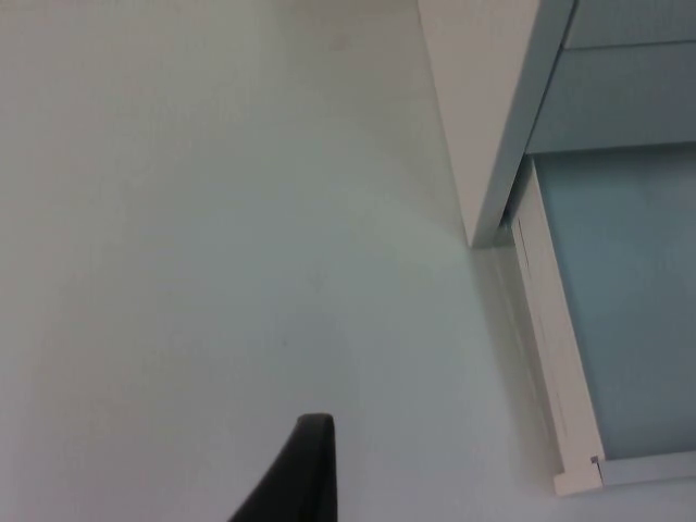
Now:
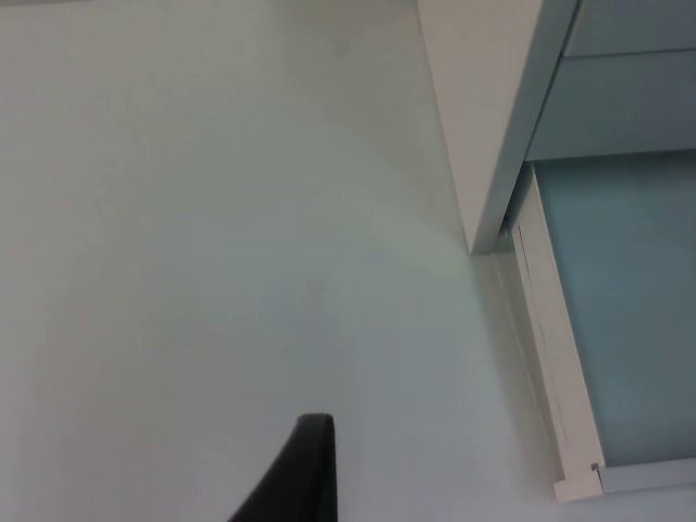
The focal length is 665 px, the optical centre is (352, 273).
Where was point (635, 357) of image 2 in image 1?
[635, 351]
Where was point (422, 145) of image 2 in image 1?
[422, 139]
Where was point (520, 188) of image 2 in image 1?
[520, 182]
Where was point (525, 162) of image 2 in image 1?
[525, 155]
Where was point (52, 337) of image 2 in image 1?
[52, 332]
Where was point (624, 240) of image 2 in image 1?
[624, 235]
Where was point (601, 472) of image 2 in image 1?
[601, 465]
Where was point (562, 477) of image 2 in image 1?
[562, 471]
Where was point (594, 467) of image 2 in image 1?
[594, 460]
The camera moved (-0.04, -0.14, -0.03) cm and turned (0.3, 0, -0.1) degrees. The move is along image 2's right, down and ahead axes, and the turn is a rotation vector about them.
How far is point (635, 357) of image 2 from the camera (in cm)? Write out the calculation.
In image 1: (635, 351)
Lens distortion: small
Without the rotation = (635, 351) rotated by (-0.3, 0, 0.1) degrees = (635, 355)
Disparity in y = 355 - 357 = -2 px, too small to triangulate
Depth ≈ 42.0 cm
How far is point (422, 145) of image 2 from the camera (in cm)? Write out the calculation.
In image 1: (422, 139)
Lens distortion: small
Without the rotation = (422, 139) rotated by (-0.3, 0, 0.1) degrees = (422, 143)
Disparity in y = 143 - 145 = -2 px, too small to triangulate
Depth ≈ 50.6 cm
